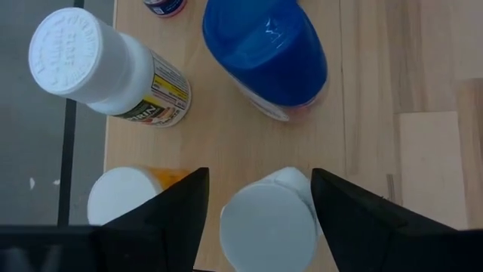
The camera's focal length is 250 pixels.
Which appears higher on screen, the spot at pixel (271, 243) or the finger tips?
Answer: In the frame, the finger tips appear higher than the spot at pixel (271, 243).
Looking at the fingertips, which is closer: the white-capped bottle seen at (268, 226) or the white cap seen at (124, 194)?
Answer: The white-capped bottle.
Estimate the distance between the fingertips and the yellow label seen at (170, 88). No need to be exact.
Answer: Approximately 0.10 m.
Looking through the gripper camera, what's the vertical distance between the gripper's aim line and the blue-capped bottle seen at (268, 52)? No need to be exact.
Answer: 0.05 m up in the wrist view.
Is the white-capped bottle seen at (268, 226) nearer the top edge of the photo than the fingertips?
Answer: No.
